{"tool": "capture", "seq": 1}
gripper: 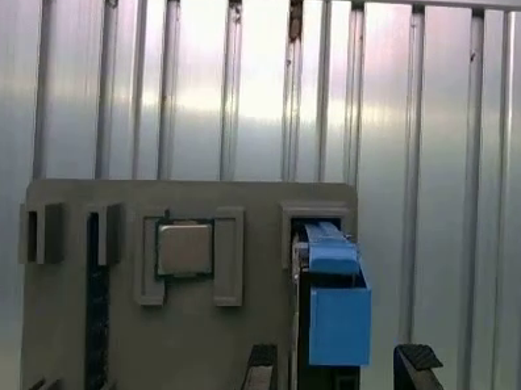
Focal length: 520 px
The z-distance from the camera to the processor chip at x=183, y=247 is thirty-two centimetres.
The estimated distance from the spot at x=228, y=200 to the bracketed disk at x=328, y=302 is sixteen centimetres.
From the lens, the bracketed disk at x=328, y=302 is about eighteen centimetres away.
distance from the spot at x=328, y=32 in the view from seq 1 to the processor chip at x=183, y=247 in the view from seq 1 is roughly seventeen centimetres
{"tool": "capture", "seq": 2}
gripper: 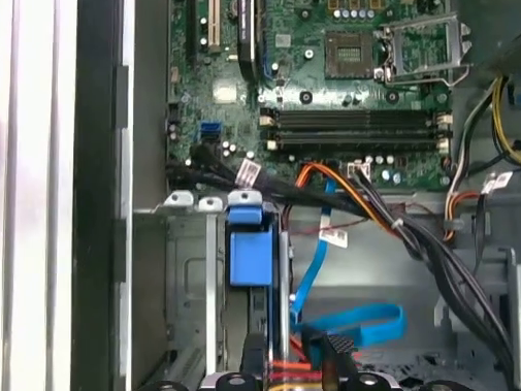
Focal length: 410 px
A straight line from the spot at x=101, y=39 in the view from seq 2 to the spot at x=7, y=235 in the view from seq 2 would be twenty-six centimetres long.
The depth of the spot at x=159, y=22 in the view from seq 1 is thirty-four centimetres.
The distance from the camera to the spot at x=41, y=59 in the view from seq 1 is thirty-five centimetres.
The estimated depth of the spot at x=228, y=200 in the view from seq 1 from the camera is thirty-three centimetres.
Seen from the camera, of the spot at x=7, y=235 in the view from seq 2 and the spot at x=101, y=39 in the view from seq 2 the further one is the spot at x=7, y=235 in the view from seq 2.
